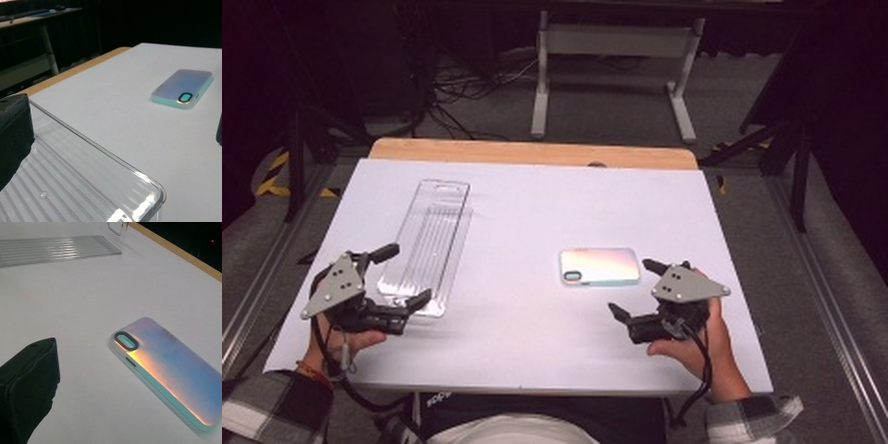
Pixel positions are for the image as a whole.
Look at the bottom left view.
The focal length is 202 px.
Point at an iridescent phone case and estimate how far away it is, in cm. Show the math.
Pixel: (173, 369)
Opposite edges: (128, 325), (221, 416)
Apparent size = sqrt((221 - 128)^2 + (416 - 325)^2) = 130 px
Actual size ≈ 14.2 cm
Depth = focal length * actual size / apparent size = 202 * 14.2 / 130 = 22.1 cm
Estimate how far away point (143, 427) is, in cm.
18.2
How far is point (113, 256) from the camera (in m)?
0.411
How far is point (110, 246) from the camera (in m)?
0.437
